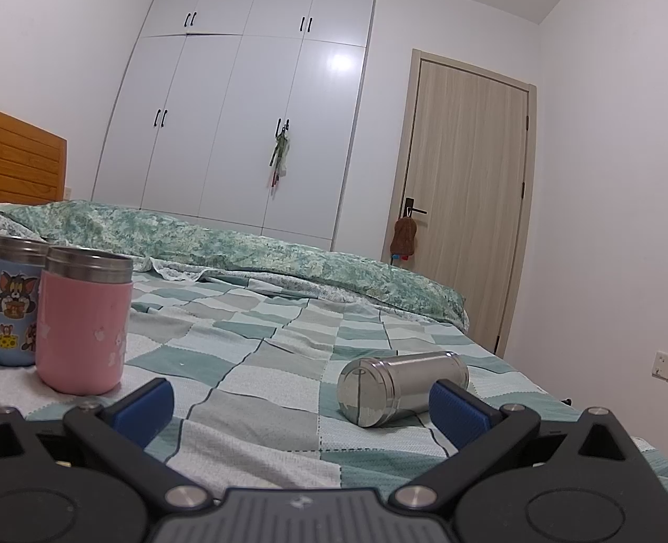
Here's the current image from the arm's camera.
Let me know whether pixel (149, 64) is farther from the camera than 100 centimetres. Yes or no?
yes

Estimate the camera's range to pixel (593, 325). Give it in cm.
154.4 centimetres.

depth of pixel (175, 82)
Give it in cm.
236.0 centimetres from the camera.

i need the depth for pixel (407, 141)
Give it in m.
I'd say 2.356 metres.

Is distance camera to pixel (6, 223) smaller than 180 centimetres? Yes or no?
yes

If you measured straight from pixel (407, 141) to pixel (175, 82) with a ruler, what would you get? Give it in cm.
I get 163.5 centimetres.

